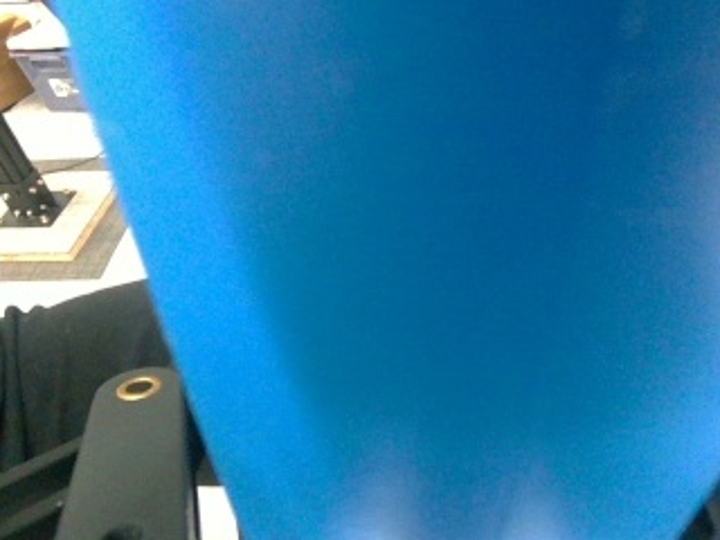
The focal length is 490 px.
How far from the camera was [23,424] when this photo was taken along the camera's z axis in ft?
1.098

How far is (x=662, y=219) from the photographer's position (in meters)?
0.039

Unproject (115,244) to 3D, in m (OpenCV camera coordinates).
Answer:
(-0.694, -0.074, 1.380)

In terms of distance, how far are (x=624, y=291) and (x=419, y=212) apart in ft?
0.066

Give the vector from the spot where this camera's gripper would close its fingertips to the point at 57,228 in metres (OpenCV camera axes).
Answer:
(-0.902, -0.129, 1.315)

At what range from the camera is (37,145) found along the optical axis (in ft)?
6.030

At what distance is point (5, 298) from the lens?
124.0cm

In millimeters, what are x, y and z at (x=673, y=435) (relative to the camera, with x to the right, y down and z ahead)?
(36, 19, 56)

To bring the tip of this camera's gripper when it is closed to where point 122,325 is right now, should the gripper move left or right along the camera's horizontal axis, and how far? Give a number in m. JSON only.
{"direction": "left", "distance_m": 0.195}

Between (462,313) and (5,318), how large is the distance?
446 millimetres

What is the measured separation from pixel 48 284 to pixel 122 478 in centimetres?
144.0

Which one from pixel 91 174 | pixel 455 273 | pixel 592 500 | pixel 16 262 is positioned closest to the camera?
pixel 455 273

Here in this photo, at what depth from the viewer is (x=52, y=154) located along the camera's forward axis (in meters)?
1.774

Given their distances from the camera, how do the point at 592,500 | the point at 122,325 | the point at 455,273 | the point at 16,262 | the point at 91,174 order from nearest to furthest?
the point at 455,273, the point at 592,500, the point at 122,325, the point at 16,262, the point at 91,174

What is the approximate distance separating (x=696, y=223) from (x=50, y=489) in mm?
91

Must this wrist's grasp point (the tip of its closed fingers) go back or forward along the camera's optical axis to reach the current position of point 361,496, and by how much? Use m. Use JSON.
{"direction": "back", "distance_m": 0.055}

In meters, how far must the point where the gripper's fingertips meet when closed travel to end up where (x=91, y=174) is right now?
1.824

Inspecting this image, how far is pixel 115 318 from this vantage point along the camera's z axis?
15.24 inches

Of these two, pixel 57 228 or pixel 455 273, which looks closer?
pixel 455 273

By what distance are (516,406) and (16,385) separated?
0.397 metres

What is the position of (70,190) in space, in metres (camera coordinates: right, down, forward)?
(-0.948, -0.262, 1.585)

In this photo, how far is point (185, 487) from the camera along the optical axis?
0.208ft

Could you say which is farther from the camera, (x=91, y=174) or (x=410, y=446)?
(x=91, y=174)

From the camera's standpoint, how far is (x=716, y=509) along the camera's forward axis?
6.5 cm

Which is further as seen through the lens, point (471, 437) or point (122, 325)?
point (122, 325)

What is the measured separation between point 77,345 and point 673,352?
407 millimetres

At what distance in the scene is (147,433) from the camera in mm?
73
